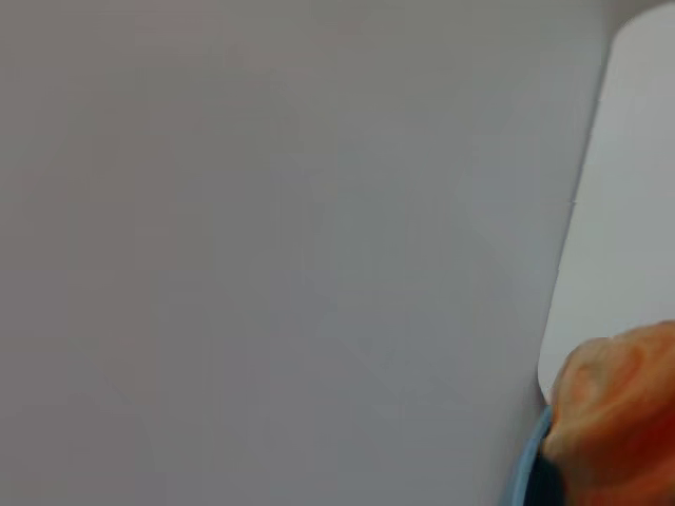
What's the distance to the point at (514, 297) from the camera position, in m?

The point at (514, 297) sits about 0.442 m away.

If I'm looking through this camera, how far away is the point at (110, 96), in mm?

About 272 mm from the camera.

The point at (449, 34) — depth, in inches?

Looks like 17.3 in.

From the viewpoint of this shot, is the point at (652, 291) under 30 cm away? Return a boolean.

false

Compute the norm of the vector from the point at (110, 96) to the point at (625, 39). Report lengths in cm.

Best guess: 51.4 cm.

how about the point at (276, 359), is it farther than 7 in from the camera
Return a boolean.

true

